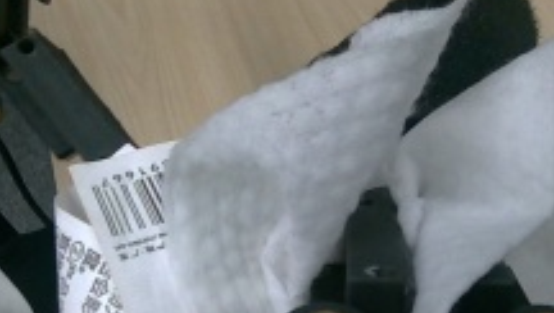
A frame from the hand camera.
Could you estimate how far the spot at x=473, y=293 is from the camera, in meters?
0.075

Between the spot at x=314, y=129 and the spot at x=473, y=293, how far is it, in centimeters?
3.6

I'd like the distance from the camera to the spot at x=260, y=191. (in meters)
0.095

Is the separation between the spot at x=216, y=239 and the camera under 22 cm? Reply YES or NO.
YES

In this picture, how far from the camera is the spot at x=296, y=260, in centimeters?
9.4

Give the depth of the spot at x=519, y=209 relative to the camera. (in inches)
3.2

